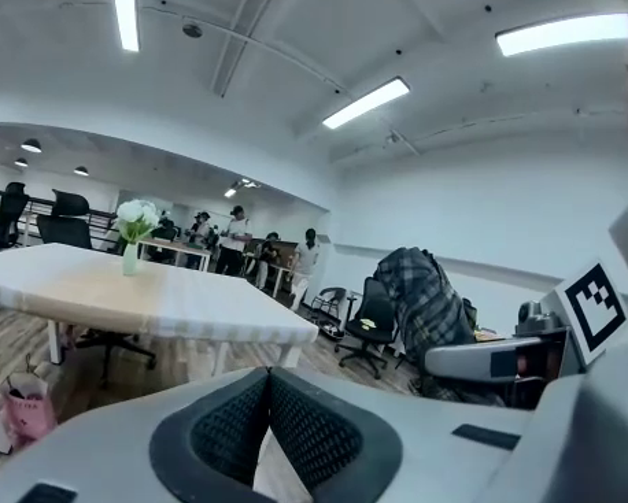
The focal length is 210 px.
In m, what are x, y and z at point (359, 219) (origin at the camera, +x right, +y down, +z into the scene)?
(0.890, -0.608, 4.060)

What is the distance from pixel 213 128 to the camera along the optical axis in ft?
9.68

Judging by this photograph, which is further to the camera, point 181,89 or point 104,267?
point 181,89

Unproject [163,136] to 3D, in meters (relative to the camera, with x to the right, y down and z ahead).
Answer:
(-2.228, -1.879, 2.485)

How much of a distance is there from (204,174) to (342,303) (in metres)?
5.27

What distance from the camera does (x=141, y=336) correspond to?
1345 millimetres

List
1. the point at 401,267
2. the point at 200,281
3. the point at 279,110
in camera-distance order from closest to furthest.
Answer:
the point at 401,267 < the point at 200,281 < the point at 279,110

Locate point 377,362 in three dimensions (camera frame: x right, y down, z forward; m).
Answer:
(0.884, 1.430, 2.533)

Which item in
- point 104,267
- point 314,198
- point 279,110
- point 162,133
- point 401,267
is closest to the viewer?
point 401,267

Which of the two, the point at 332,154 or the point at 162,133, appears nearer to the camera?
the point at 162,133

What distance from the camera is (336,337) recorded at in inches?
121.35

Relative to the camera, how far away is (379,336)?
2227 mm

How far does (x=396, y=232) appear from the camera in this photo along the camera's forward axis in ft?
11.34

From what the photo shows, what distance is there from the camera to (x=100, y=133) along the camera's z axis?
1.87 m

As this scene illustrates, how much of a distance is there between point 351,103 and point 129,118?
10.578 ft

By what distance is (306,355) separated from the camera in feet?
7.37

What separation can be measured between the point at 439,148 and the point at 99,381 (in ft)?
15.54

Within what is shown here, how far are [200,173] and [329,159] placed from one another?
3825 mm

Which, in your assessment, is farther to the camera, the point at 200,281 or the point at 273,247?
the point at 273,247

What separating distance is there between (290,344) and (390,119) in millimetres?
3375

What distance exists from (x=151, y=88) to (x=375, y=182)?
13.999ft

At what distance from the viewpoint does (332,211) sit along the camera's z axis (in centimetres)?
453.2

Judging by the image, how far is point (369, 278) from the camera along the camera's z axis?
2.77 meters
